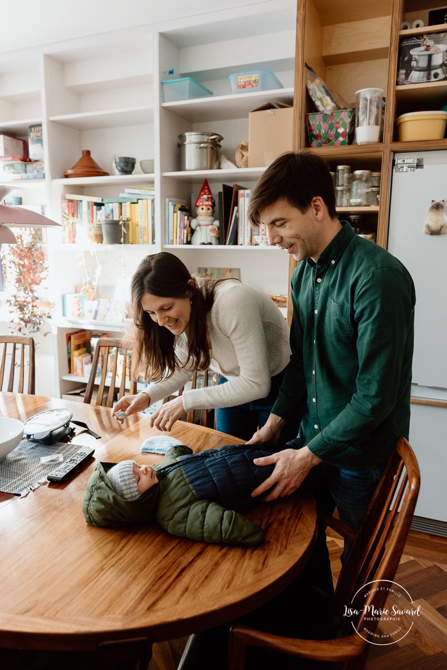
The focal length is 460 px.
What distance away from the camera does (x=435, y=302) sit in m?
2.20

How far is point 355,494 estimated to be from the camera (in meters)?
1.28

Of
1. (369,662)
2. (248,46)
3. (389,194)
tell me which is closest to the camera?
(369,662)

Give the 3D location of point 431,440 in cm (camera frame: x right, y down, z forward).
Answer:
(104, 53, 231)

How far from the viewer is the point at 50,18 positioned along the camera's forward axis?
2.65 metres

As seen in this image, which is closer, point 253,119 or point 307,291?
point 307,291

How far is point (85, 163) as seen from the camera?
3.09 m

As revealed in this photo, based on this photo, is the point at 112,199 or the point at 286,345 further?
the point at 112,199

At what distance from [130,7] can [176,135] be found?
2.29 ft

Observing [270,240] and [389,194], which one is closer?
[270,240]

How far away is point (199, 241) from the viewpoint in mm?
2855

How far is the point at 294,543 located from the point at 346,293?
24.2 inches

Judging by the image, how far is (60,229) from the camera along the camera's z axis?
128 inches

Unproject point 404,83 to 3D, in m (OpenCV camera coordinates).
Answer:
(0.84, -1.17, 2.14)

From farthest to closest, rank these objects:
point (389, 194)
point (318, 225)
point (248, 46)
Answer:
point (248, 46) → point (389, 194) → point (318, 225)

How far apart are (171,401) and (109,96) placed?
8.76 ft

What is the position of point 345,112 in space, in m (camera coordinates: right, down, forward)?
(0.59, -1.08, 2.23)

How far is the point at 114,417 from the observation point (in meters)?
1.70

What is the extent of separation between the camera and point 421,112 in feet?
6.93

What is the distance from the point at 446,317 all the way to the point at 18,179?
2984mm

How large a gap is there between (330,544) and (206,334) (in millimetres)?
1372

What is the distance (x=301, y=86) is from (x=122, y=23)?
1.26 m

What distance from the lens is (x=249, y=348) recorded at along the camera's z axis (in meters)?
1.51
